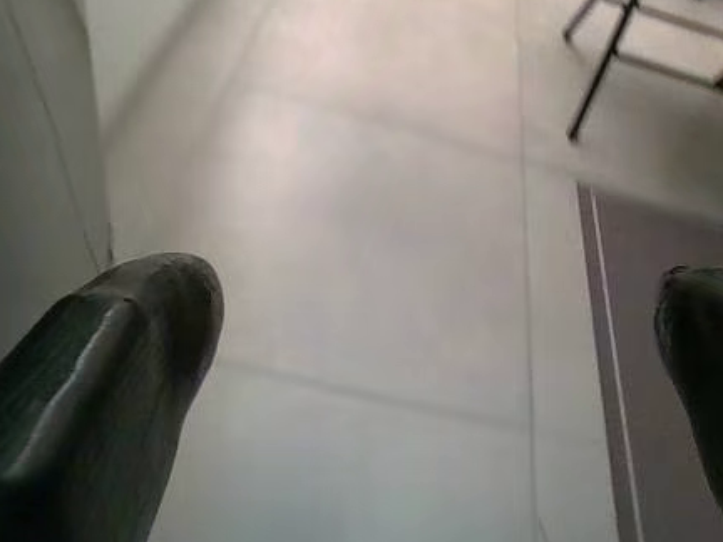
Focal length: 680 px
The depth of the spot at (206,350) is 4 inches.
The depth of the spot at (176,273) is 3 inches.
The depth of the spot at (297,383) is 36 inches.
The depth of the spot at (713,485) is 3 inches.
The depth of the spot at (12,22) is 21 inches.
